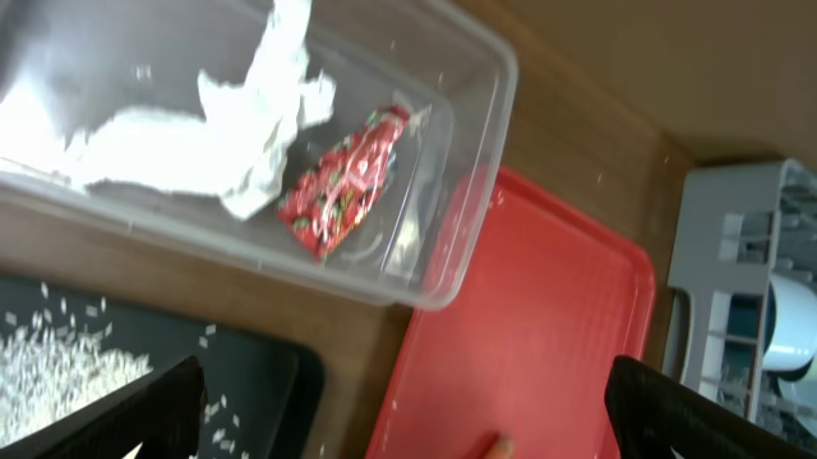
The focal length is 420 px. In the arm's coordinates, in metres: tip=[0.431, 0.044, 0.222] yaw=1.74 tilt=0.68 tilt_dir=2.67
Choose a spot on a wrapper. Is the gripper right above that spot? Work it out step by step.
Wrapper: at (345, 191)
Where the gripper would land: (268, 295)
Error right in the image ≈ 0.051 m
Error up in the image ≈ 0.079 m
Image right, in the arm's axes = (cos(yaw), sin(yaw)) = (cos(1.74), sin(1.74)) = (-0.168, 0.986)
Image up, in the arm's axes = (-sin(yaw), cos(yaw)) = (-0.986, -0.168)
Move = error right × image right + error up × image up = 0.051 × (-0.168, 0.986) + 0.079 × (-0.986, -0.168) = (-0.086, 0.037) m
New position = tip + move = (0.431, 0.044) + (-0.086, 0.037) = (0.345, 0.081) m
Distance to move = √((-0.086)² + 0.037²) = 0.094 m
Lined up (within 0.02 m)? 0.094 ≥ 0.02, so no
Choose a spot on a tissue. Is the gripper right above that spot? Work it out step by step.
Tissue: at (243, 128)
Where the gripper would land: (268, 295)
Error right in the image ≈ -0.027 m
Error up in the image ≈ 0.105 m
Image right, in the arm's axes = (cos(yaw), sin(yaw)) = (cos(1.74), sin(1.74)) = (-0.168, 0.986)
Image up, in the arm's axes = (-sin(yaw), cos(yaw)) = (-0.986, -0.168)
Move = error right × image right + error up × image up = -0.027 × (-0.168, 0.986) + 0.105 × (-0.986, -0.168) = (-0.099, -0.044) m
New position = tip + move = (0.431, 0.044) + (-0.099, -0.044) = (0.332, 0.000) m
Distance to move = √((-0.099)² + (-0.044)²) = 0.108 m
Lined up (within 0.02 m)? 0.108 ≥ 0.02, so no
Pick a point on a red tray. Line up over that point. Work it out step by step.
Red tray: at (536, 344)
Where the gripper would land: (268, 295)
Error right in the image ≈ 0.259 m
Error up in the image ≈ -0.056 m
Image right, in the arm's axes = (cos(yaw), sin(yaw)) = (cos(1.74), sin(1.74)) = (-0.168, 0.986)
Image up, in the arm's axes = (-sin(yaw), cos(yaw)) = (-0.986, -0.168)
Move = error right × image right + error up × image up = 0.259 × (-0.168, 0.986) + (-0.056) × (-0.986, -0.168) = (0.012, 0.265) m
New position = tip + move = (0.431, 0.044) + (0.012, 0.265) = (0.443, 0.309) m
Distance to move = √(0.012² + 0.265²) = 0.265 m
Already lined up (within 0.02 m)? 0.265 ≥ 0.02, so no
